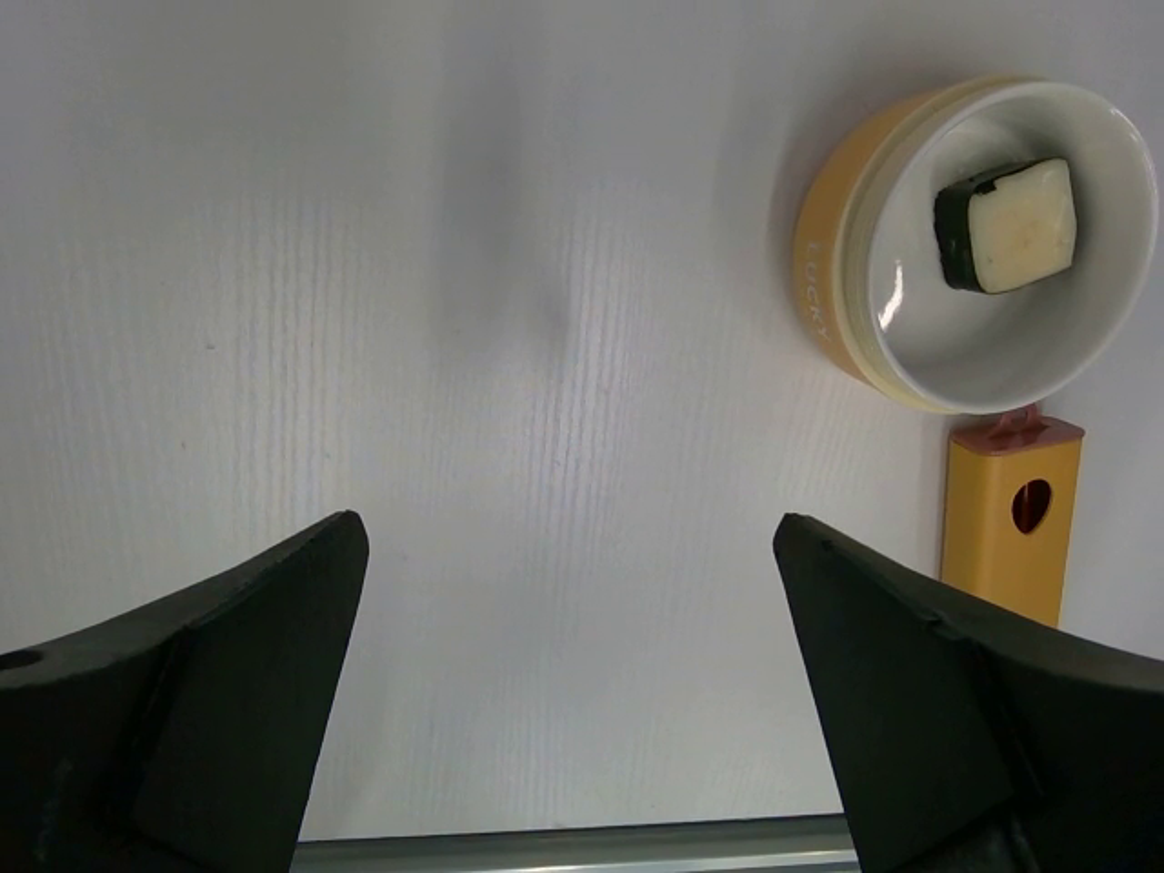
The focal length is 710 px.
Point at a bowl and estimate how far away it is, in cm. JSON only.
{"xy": [939, 346], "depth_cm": 30.0}
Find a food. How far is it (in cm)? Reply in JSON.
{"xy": [1004, 222], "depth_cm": 25.4}
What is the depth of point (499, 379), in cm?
27.7
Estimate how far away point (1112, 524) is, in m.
0.357
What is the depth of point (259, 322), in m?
0.255
